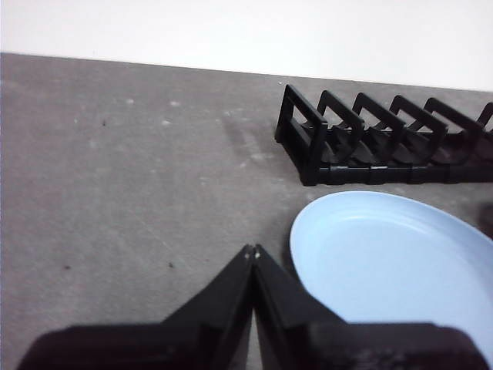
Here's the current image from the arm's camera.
fingertip distance (the blue plate at (382, 257))	217 mm
